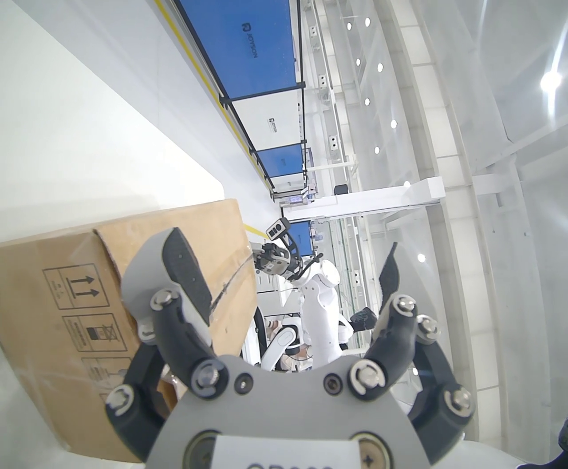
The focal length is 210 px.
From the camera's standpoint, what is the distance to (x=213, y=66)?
226.6 cm

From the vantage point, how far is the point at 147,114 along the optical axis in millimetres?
1357

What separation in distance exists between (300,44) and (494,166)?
162.20 inches

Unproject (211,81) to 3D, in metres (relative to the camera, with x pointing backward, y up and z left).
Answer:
(-2.455, 1.829, 0.941)

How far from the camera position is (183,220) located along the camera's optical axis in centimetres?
23.1

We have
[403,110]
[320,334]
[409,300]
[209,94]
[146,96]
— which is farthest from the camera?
[403,110]

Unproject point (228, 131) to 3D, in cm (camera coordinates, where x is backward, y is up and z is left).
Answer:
(-295.6, 145.5, 86.3)

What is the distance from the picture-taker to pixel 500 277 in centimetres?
390.4

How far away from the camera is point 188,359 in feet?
0.213

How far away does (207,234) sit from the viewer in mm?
286

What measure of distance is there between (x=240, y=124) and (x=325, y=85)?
389.9cm

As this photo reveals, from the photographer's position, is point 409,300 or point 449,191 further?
point 449,191

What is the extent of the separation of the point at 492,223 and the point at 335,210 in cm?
339.3

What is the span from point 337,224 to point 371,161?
218.1cm

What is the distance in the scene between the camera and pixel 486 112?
3545 millimetres

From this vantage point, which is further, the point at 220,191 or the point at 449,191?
the point at 449,191

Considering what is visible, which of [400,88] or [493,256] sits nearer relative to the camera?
[493,256]

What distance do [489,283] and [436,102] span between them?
3.916 meters

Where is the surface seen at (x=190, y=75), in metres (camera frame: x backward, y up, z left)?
(-1.968, 1.533, 0.967)

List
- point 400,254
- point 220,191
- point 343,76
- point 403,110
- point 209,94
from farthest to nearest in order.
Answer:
point 343,76 > point 403,110 > point 209,94 > point 220,191 > point 400,254

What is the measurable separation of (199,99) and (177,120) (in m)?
0.635

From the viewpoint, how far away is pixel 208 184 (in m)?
0.682

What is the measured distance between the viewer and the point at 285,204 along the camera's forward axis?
6357 mm
